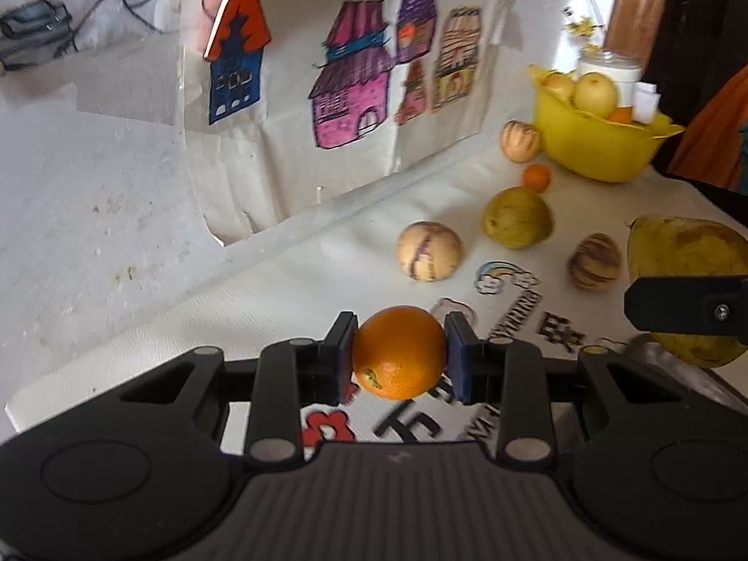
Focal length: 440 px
[request] Suppose the green-yellow pear near (517, 217) moved straight down the image without any sideways drift. Would it end up in the left half of the frame?
(A) yes
(B) no
[reply] (B) no
[request] A robot must reject the incorrect claim about distance to the camera. Which does it reject: the large pear near (690, 258) is nearer or the striped pale melon is nearer?
(A) the large pear is nearer
(B) the striped pale melon is nearer
[reply] (B) the striped pale melon is nearer
[request] If the large pear near (690, 258) is towed to the left on screen, is it being pulled toward the striped pale melon?
(A) no
(B) yes
[reply] (B) yes
[request] If the large pear near (690, 258) tows the striped pale melon behind it, which way is the pair heading in the image, left or right?
(A) left
(B) right
[reply] (B) right
[request] Would the large pear near (690, 258) lead if the striped pale melon and the large pear near (690, 258) got reeled in toward the camera together?
(A) no
(B) yes
[reply] (B) yes
